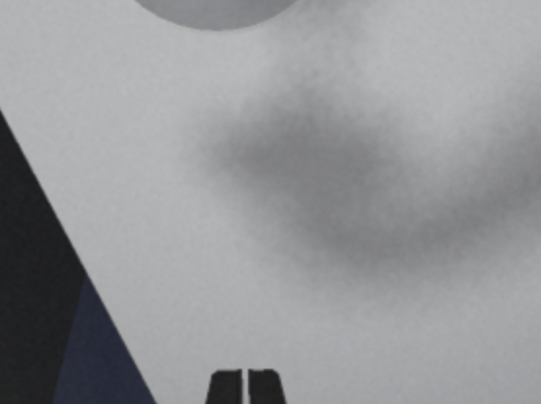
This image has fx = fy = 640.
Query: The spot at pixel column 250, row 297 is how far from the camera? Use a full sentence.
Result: The camera is separated from the spot at pixel column 250, row 297 by 630 millimeters.
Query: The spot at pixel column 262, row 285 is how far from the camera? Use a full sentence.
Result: The camera is separated from the spot at pixel column 262, row 285 by 618 millimeters.
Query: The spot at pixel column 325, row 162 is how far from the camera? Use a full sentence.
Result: The camera is separated from the spot at pixel column 325, row 162 by 510 millimeters.
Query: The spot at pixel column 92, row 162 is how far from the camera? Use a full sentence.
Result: The camera is separated from the spot at pixel column 92, row 162 by 505 millimeters.
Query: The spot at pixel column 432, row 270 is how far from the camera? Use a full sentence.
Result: The camera is separated from the spot at pixel column 432, row 270 by 606 millimeters.
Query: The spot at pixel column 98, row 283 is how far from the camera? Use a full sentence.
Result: The camera is separated from the spot at pixel column 98, row 283 by 612 millimeters.
